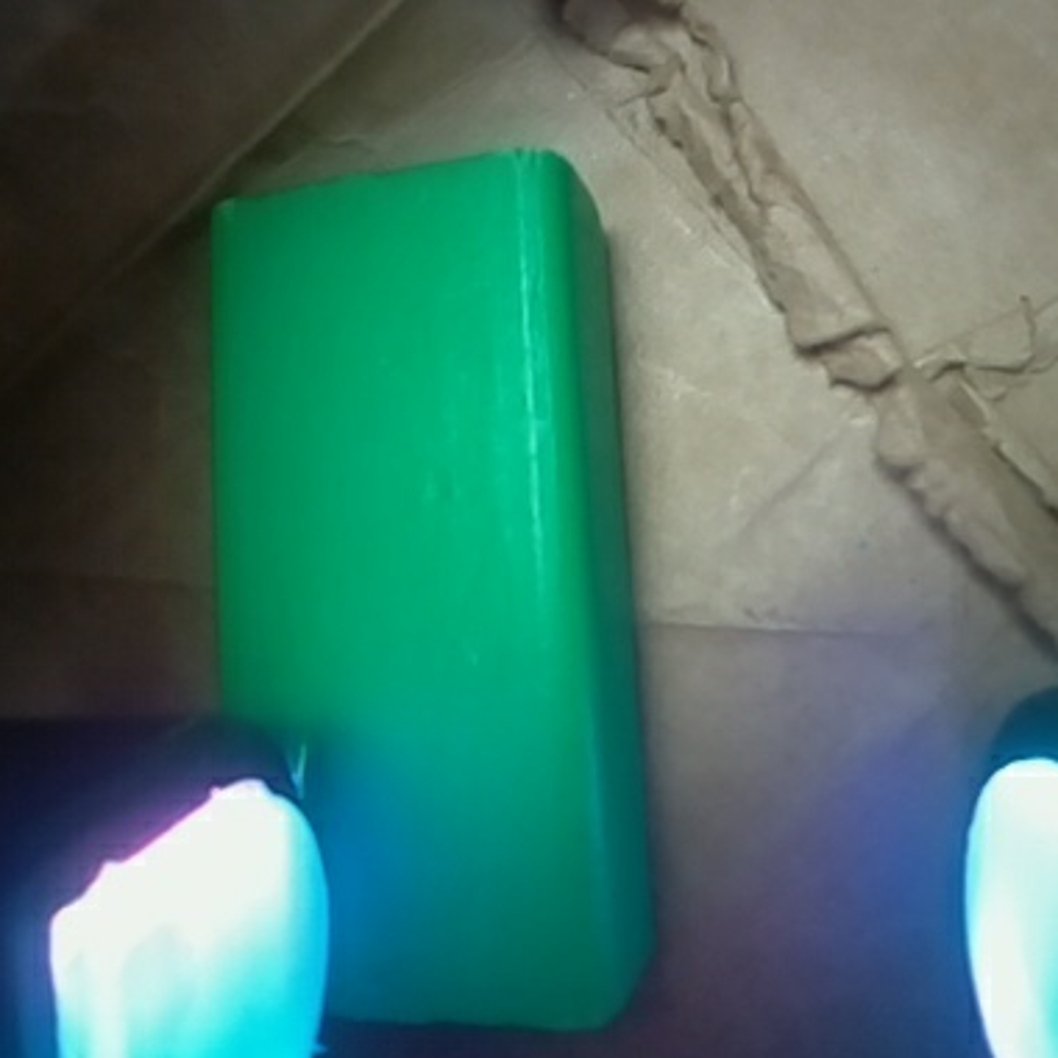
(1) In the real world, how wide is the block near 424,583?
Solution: I'd say 1.3 inches.
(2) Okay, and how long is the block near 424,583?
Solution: Somewhere around 2.6 inches.
